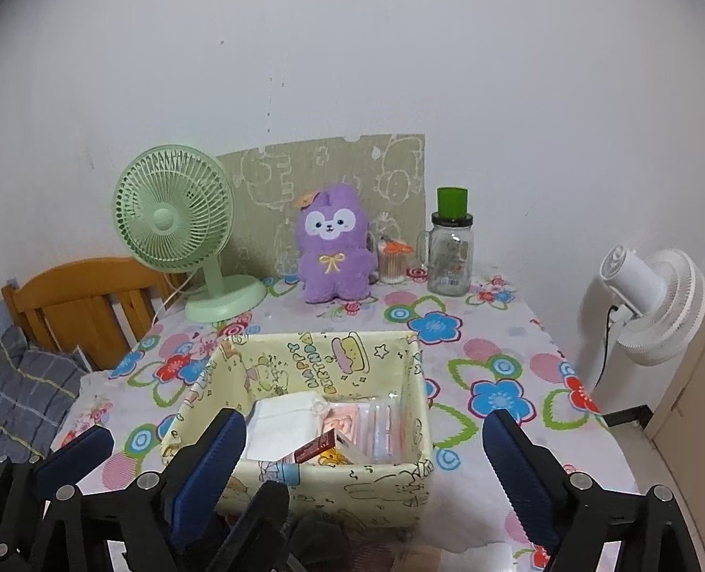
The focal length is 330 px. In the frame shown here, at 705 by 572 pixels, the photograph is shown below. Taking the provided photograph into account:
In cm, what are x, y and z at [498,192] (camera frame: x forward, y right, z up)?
(62.5, 30.4, 20.5)

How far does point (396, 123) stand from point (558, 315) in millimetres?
617

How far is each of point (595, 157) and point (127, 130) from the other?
3.557 feet

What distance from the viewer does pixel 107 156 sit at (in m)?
0.595

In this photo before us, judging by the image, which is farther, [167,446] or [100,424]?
[100,424]

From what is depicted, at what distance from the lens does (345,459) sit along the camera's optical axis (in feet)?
0.693

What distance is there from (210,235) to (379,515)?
448mm

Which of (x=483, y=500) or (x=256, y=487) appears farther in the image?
(x=483, y=500)

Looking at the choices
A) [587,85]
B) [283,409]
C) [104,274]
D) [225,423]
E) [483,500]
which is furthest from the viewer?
[104,274]

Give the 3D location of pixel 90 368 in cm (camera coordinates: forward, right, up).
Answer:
(78.6, -86.1, -23.4)

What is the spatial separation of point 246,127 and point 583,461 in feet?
2.504

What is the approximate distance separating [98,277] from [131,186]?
46.8cm

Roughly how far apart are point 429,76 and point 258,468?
67.3 centimetres

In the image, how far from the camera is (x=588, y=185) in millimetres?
591

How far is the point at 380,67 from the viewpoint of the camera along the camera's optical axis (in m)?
0.533

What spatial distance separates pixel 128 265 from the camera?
0.684 metres

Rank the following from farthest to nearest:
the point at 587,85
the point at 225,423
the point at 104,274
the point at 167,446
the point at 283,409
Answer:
the point at 104,274, the point at 587,85, the point at 283,409, the point at 167,446, the point at 225,423

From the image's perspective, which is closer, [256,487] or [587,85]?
[256,487]

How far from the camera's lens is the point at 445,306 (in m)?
0.536

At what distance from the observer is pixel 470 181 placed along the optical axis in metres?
0.622

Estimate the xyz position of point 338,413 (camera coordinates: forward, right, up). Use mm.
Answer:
(318, -15, -131)

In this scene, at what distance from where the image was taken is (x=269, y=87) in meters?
0.553

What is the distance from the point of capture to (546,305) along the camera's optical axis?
72.5 cm
